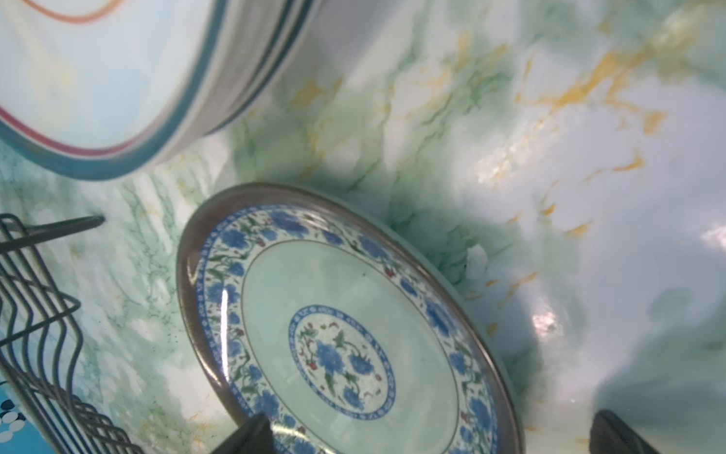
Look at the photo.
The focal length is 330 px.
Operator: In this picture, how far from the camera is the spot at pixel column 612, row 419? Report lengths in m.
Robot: 0.071 m
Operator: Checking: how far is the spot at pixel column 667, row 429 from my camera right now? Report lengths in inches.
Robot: 2.9 in
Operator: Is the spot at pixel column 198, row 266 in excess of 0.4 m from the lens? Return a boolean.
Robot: false
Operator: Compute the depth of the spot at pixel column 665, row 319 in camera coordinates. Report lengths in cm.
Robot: 6.7 cm
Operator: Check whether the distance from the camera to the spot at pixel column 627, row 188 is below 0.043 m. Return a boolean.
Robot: false
